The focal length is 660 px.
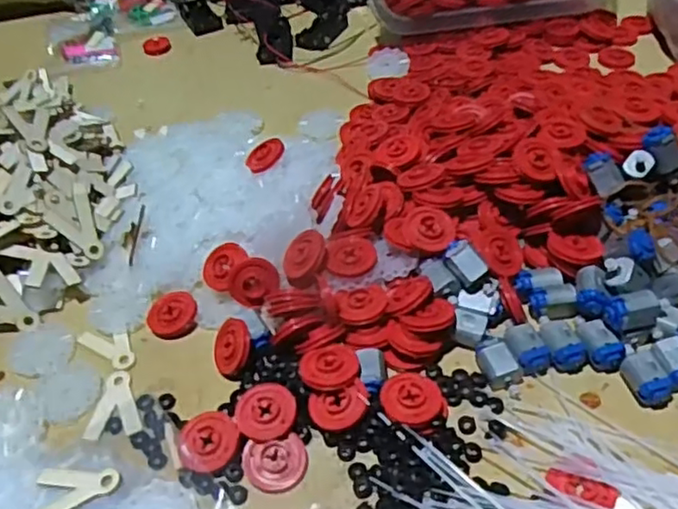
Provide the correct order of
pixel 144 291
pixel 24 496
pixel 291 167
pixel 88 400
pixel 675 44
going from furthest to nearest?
pixel 675 44 > pixel 291 167 > pixel 144 291 > pixel 88 400 > pixel 24 496

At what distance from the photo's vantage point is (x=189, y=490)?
33.7 centimetres

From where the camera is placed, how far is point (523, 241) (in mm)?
428

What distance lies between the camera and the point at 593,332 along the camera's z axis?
0.374m

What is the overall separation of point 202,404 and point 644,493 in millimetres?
236

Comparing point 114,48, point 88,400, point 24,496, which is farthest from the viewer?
point 114,48

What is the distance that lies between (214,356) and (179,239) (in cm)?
9.1

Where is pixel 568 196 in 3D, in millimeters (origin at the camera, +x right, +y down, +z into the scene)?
(140, -36, 401)

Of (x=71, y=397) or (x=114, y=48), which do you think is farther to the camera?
(x=114, y=48)

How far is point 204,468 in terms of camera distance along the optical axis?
0.344 meters

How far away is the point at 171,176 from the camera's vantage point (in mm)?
493

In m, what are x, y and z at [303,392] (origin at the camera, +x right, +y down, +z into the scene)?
(-0.020, 0.076, 0.362)

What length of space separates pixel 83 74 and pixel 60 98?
0.230 feet

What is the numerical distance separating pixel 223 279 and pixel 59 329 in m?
0.111

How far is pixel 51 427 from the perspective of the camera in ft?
1.215

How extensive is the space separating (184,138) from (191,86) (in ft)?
0.347

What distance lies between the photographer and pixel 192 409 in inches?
14.90

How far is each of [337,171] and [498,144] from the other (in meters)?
0.122

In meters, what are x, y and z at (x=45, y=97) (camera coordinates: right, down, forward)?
(-0.269, -0.144, 0.603)

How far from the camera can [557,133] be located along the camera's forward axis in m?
0.437

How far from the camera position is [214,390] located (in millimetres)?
383

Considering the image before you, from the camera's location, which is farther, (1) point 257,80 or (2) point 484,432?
(1) point 257,80
